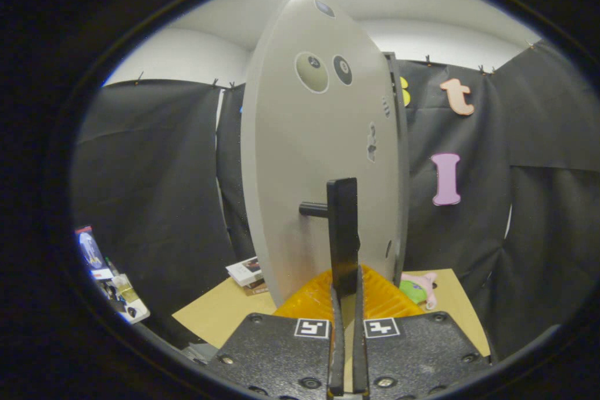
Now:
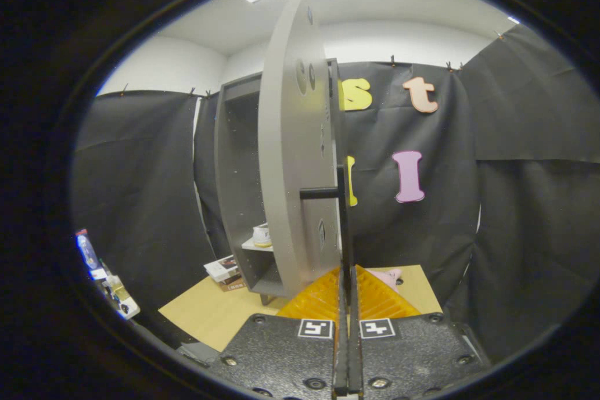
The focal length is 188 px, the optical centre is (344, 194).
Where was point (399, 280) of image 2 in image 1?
[434, 284]
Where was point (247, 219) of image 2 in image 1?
hidden
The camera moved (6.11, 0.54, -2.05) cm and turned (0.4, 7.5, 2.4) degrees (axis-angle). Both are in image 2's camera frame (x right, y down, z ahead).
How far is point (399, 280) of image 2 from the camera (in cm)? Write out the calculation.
In image 1: (434, 284)
Lens distortion: too large to triangulate
Depth by eye ≈ 76.3 cm
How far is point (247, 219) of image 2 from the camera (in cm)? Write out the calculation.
In image 1: hidden, so can't triangulate
Depth by eye ≈ 61.3 cm
